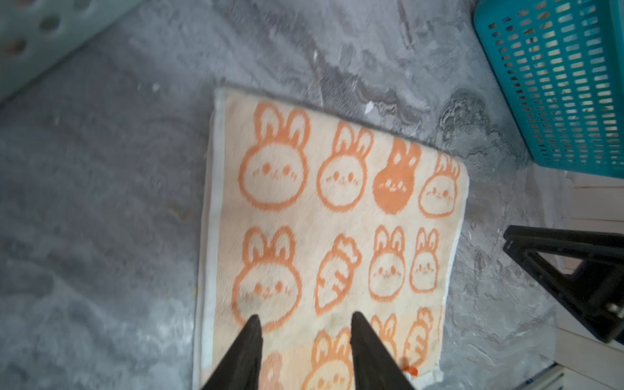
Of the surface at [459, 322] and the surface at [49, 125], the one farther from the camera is the surface at [459, 322].
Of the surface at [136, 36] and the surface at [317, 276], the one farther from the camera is the surface at [317, 276].
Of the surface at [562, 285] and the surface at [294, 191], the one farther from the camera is the surface at [562, 285].
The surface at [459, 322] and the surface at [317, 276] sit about 24.0 centimeters from each other.
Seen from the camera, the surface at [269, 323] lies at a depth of 15.3 centimeters.
